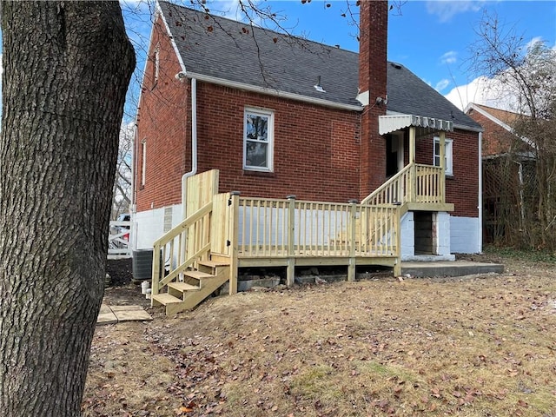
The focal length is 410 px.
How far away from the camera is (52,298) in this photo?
7.02 feet

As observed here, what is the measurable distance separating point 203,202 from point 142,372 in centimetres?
426

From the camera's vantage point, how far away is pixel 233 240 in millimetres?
6934

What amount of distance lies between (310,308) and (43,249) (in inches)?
164

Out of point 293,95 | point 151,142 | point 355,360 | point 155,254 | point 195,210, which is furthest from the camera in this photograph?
point 151,142

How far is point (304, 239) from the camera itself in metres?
7.68

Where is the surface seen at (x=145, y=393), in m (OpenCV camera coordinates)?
(-1.26, 1.75, 3.87)

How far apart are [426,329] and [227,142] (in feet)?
20.6

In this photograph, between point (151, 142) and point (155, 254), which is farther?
point (151, 142)

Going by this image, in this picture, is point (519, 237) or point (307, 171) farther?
point (519, 237)

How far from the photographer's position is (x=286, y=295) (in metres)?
6.75

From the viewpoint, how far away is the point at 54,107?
2.15 meters

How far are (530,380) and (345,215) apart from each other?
5.06 meters

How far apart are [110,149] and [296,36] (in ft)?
11.1

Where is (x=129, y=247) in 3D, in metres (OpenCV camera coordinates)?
(-5.33, 1.38, 14.61)

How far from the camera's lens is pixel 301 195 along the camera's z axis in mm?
10375

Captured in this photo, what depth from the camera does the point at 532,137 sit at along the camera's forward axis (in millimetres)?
13273

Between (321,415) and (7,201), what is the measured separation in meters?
2.66

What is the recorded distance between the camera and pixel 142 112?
47.2 ft

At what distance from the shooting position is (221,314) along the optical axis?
19.8ft

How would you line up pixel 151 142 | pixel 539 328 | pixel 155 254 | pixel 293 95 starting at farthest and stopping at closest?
pixel 151 142, pixel 293 95, pixel 155 254, pixel 539 328

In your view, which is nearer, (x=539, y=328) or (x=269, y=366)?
(x=269, y=366)

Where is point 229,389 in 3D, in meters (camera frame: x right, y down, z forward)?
(-0.45, 1.70, 3.84)
